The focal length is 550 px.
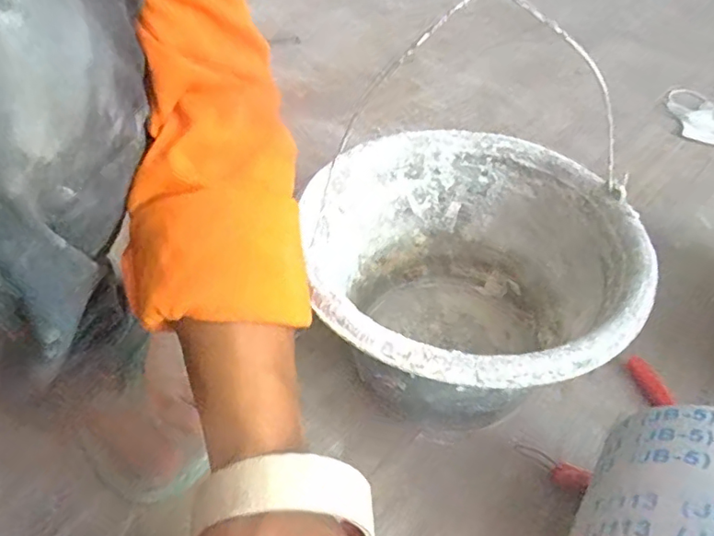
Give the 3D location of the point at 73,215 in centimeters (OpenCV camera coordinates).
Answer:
(-11.7, -2.2, 23.4)

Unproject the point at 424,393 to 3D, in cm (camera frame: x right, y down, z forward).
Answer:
(4.8, 8.8, 38.1)

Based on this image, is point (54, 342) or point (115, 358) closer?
point (54, 342)

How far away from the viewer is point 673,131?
77.1cm

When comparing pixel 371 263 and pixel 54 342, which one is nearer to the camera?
pixel 54 342

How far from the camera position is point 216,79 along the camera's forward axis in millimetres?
256

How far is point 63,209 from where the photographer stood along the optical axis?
0.224 meters

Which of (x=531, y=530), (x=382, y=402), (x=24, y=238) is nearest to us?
(x=24, y=238)

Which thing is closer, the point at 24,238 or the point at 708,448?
the point at 24,238

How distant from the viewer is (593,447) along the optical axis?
1.410 ft

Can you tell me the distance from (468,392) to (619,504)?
11.0cm

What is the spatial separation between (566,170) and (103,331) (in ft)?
1.239

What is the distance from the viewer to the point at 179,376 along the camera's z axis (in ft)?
1.401

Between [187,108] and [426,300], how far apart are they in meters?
0.328

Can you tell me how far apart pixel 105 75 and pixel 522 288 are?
39.5 centimetres

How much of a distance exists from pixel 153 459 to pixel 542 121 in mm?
691

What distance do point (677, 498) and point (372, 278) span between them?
0.303m

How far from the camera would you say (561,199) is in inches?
17.51

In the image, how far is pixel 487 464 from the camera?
1.352ft

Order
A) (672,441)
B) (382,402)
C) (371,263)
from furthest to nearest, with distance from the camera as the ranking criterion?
(371,263) > (382,402) > (672,441)

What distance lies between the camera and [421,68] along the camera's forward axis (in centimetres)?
87.5

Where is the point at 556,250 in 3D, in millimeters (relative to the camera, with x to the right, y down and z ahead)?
(167, -15, 452)

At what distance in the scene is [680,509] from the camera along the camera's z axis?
0.259 metres
